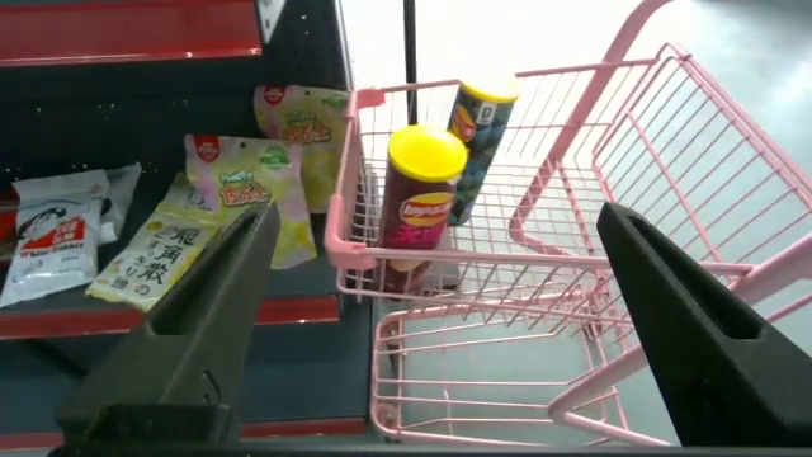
From the camera's view, the space between the yellow lid and the bagged snack lies on which side of the bagged snack, right or left?
Answer: right
Which side of the photo is the bagged snack not on, left or right?
Answer: right
